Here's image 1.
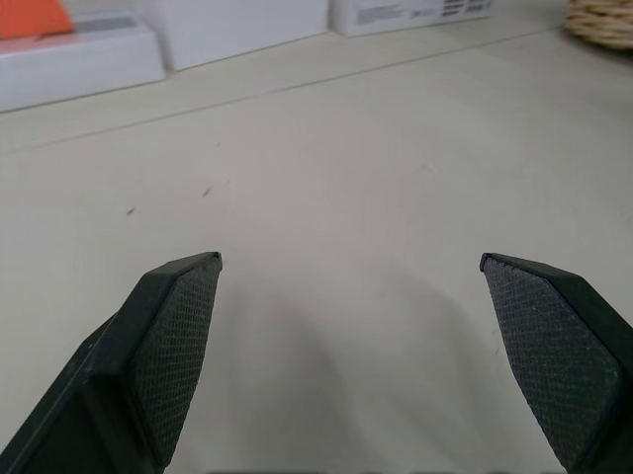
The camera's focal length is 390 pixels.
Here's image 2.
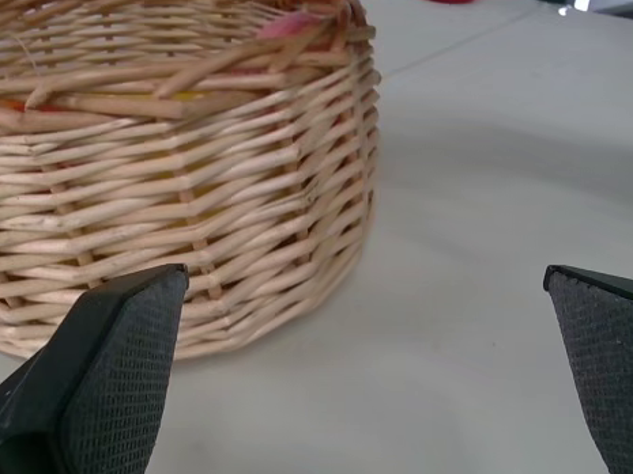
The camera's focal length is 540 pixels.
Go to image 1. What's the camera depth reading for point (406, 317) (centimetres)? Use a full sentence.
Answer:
The distance between the camera and point (406, 317) comes out to 13.7 centimeters.
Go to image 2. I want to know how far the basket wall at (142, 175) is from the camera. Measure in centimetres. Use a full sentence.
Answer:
The estimated depth of the basket wall at (142, 175) from the camera is 15.1 centimeters.
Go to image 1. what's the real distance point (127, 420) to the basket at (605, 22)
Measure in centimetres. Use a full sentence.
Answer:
distance from point (127, 420) to the basket at (605, 22) is roughly 43.6 centimeters
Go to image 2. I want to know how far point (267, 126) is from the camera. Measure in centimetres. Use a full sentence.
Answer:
Point (267, 126) is at a depth of 16.0 centimeters.
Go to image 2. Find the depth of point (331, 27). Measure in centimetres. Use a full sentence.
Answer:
Point (331, 27) lies at roughly 17.7 centimeters from the camera.
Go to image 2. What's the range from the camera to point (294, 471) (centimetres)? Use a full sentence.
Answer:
The depth at point (294, 471) is 16.3 centimeters.
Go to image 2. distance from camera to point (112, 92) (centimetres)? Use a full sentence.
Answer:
The range from the camera to point (112, 92) is 14.0 centimeters.
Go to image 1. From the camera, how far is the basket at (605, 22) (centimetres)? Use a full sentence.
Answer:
Along the camera's viewing axis, the basket at (605, 22) is 32.6 centimeters out.
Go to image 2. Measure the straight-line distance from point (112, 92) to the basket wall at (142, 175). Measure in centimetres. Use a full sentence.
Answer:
Measured in 3D, the distance from point (112, 92) to the basket wall at (142, 175) is 2.4 centimeters.
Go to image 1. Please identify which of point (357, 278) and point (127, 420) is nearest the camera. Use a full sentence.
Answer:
Of point (127, 420) and point (357, 278), the one nearer the lens is point (127, 420).
